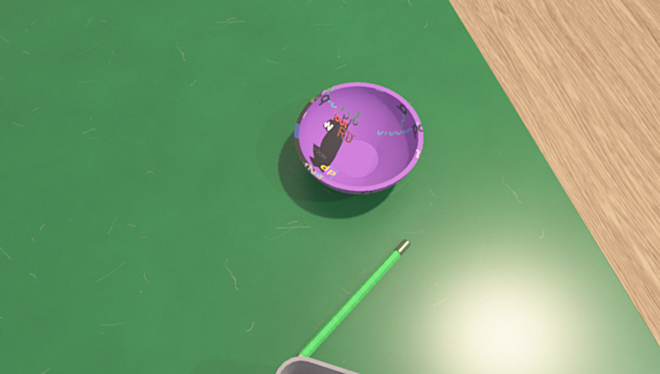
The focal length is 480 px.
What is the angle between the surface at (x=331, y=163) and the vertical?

approx. 52 degrees

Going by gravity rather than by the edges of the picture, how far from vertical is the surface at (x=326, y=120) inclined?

approx. 39 degrees

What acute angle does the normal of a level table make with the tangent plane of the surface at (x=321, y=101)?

approx. 16 degrees

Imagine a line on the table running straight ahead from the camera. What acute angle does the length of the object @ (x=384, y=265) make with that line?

approx. 44 degrees

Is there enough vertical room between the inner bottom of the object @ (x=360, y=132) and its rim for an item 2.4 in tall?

no

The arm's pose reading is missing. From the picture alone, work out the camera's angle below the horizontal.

approx. 63 degrees

